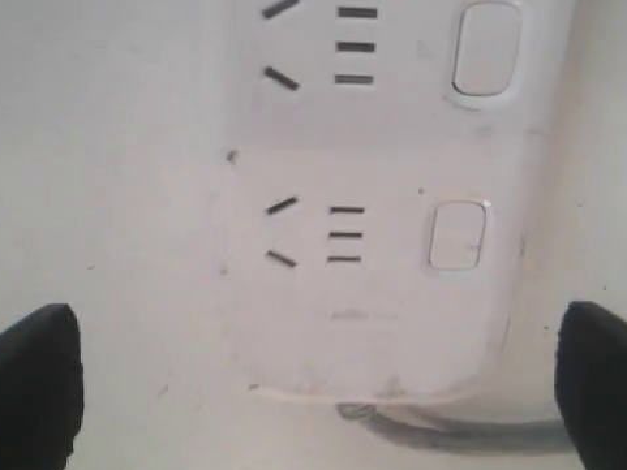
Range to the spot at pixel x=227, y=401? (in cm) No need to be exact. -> 20cm, roughly.
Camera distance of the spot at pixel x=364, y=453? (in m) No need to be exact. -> Roughly 0.21m.
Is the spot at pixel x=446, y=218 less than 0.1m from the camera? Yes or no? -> No
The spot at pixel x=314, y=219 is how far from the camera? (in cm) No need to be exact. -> It's roughly 14cm from the lens.
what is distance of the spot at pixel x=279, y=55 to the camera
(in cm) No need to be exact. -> Close to 12cm.
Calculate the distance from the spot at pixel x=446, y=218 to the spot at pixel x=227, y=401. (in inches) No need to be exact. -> Around 4in, point to point.
